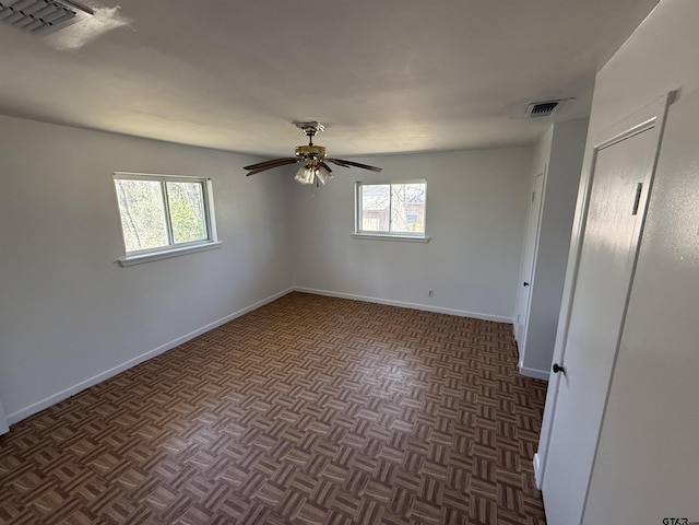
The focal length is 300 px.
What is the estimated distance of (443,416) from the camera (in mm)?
2525

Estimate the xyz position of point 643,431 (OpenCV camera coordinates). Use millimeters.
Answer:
(796, 457, 817)

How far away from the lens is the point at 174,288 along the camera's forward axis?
3.62 m

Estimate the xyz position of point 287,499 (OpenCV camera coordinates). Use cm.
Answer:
(-38, 144, 184)

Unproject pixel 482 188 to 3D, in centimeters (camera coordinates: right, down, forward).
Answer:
(179, -99, 407)

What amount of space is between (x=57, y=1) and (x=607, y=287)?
204 centimetres

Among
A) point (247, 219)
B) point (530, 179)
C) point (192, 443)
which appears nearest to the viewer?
point (192, 443)

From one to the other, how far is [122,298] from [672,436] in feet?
12.8

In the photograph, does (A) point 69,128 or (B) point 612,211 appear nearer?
(B) point 612,211

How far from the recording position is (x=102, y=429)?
7.90ft

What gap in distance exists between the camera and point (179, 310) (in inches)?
146

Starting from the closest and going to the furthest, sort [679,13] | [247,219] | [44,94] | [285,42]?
[679,13] < [285,42] < [44,94] < [247,219]

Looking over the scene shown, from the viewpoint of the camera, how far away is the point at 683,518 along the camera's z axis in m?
0.63

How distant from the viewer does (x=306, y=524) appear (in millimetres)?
1701

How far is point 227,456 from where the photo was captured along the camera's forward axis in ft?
7.05

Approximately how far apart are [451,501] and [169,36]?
2674mm

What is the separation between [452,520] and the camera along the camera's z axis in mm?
1714

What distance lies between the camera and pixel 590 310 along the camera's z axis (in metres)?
1.33

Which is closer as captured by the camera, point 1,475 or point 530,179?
point 1,475

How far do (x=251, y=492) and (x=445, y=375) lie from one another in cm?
201

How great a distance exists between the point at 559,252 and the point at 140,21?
3177mm

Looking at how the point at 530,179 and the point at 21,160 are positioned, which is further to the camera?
the point at 530,179

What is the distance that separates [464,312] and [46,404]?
478 cm
